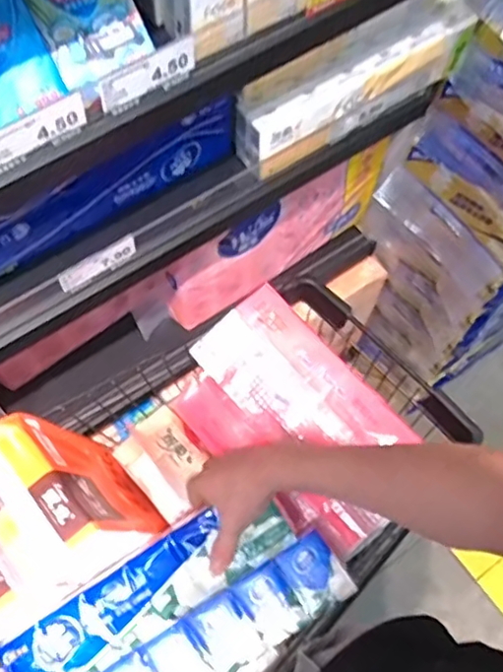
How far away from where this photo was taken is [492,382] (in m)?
1.639

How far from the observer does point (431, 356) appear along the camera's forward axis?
1246mm

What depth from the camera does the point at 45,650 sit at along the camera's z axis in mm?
594

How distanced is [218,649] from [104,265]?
416 millimetres

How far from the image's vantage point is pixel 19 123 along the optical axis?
49.4cm

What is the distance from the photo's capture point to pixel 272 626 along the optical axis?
1.963 ft

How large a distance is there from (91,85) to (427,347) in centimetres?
90.1

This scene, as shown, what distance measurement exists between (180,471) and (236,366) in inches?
6.10

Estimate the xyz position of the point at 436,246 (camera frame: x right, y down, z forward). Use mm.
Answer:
(282, -133, 990)

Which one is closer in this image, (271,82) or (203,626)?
(203,626)

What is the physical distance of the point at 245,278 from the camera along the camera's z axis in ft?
3.300

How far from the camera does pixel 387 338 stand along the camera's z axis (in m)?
1.376

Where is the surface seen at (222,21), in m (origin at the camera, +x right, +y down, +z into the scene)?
(-0.025, -0.262, 0.554)

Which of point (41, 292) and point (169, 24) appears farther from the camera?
point (41, 292)

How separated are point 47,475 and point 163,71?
1.238 feet

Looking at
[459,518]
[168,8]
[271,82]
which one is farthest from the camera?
[271,82]

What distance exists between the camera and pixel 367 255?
46.07 inches

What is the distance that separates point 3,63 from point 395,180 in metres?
0.633

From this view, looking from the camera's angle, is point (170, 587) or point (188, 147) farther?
point (188, 147)

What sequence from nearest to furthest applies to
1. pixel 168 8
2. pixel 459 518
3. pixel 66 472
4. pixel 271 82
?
pixel 459 518, pixel 168 8, pixel 66 472, pixel 271 82

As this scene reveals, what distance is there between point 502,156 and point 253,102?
0.342 meters

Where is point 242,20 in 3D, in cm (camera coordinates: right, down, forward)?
(-0.8, -26.8, 56.6)

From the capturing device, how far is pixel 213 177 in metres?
0.787
